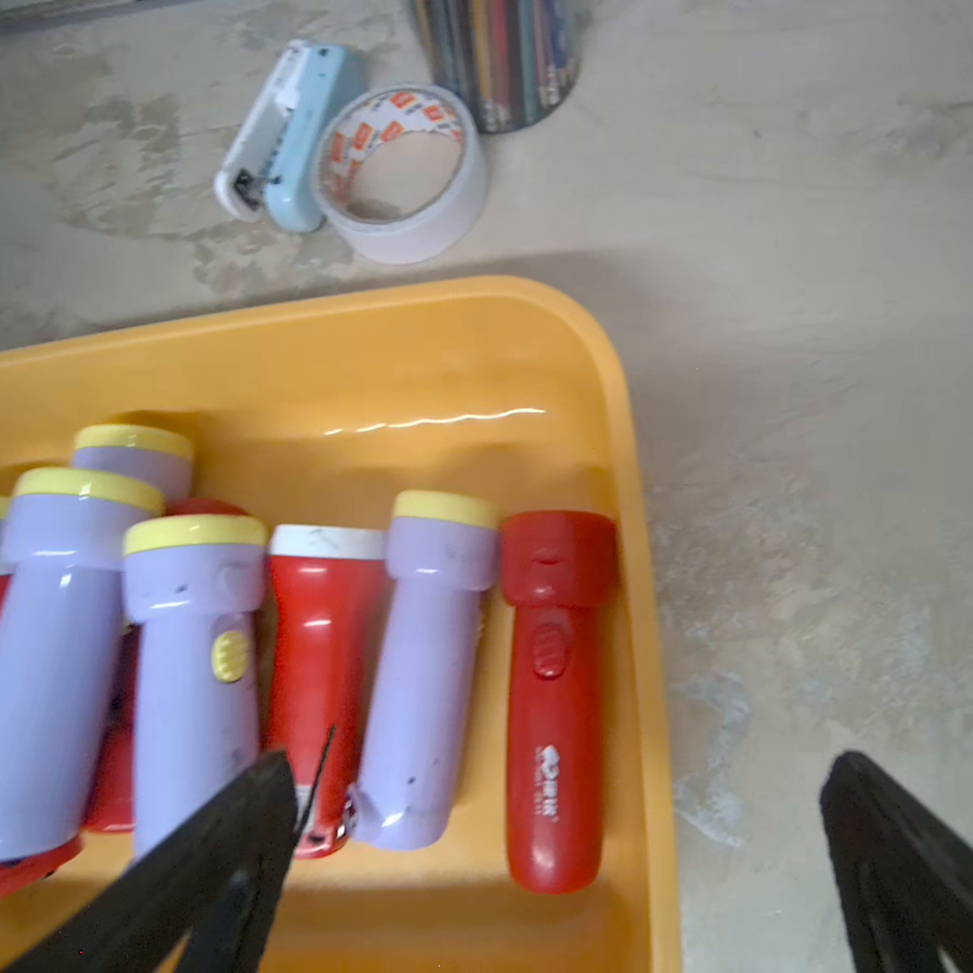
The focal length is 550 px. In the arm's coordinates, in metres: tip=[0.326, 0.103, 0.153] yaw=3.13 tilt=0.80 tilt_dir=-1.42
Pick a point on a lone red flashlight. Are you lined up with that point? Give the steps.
Lone red flashlight: pixel (556, 698)
Where the gripper would land if it went straight down: (613, 732)
Error right in the image ≈ -0.019 m
Error up in the image ≈ 0.012 m
Image right, in the arm's axes = (cos(yaw), sin(yaw)) = (cos(3.13), sin(3.13)) = (-1.000, 0.012)
Image up, in the arm's axes = (-sin(yaw), cos(yaw)) = (-0.012, -1.000)
Move = error right · image right + error up · image up = -0.019 · (-1.000, 0.012) + 0.012 · (-0.012, -1.000) = (0.019, -0.012) m
Target = tip + move = (0.326, 0.103) + (0.019, -0.012) = (0.345, 0.091) m
Length of the move = √(0.019² + (-0.012)²) = 0.022 m
Lined up (within 0.02 m)? 0.022 ≥ 0.02, so no
